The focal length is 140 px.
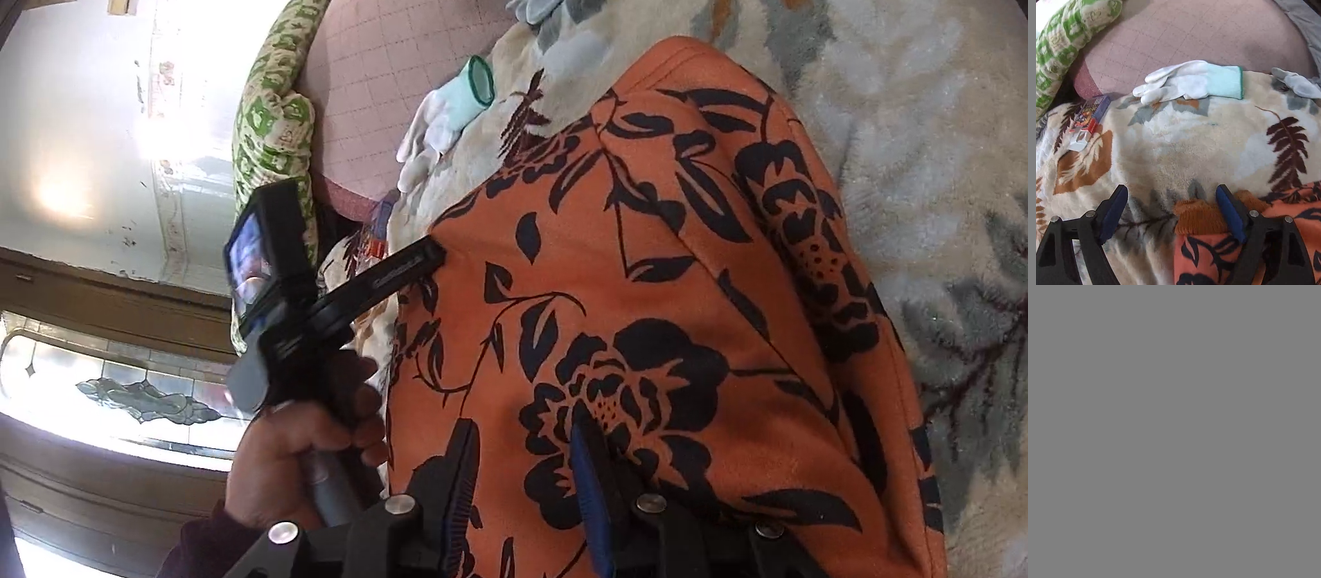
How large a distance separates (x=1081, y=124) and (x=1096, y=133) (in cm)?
4.6

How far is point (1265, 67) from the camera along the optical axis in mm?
179

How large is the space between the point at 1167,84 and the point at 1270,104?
0.158 meters

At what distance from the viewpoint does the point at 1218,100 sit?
0.174 meters

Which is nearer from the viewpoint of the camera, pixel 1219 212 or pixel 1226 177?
pixel 1219 212

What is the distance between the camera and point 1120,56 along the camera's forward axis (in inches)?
7.23

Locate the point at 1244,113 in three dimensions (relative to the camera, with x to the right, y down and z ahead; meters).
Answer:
(0.085, -0.038, 0.156)

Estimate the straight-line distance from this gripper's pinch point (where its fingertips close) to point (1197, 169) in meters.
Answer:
0.032

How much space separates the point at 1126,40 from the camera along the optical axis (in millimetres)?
166

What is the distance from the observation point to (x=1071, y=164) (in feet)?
0.552

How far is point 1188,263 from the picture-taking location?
0.062 meters

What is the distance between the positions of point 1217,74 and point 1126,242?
24.3 centimetres

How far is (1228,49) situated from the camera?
172 millimetres

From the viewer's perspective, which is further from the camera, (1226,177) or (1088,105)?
(1088,105)

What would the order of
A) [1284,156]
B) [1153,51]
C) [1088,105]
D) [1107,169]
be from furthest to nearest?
[1088,105], [1153,51], [1107,169], [1284,156]

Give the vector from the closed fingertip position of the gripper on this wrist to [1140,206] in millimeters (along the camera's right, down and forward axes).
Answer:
(-29, 20, -10)

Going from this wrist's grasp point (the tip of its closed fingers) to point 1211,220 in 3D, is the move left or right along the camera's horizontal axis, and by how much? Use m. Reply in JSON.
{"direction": "right", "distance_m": 0.033}

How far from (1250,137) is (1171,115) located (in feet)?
0.338

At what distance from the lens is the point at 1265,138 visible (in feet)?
0.436

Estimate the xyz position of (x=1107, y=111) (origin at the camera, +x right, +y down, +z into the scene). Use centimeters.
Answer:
(-12.5, -5.7, 21.2)

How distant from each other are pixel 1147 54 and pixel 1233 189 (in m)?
0.228

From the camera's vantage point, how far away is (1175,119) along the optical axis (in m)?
0.174

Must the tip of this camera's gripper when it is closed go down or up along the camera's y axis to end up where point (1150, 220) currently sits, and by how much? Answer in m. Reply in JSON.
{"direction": "down", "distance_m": 0.031}

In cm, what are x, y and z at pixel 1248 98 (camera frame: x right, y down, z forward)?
(10.1, -6.5, 16.9)

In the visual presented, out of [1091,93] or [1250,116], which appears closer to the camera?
[1250,116]

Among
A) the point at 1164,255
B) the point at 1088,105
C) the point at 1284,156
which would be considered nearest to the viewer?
the point at 1164,255
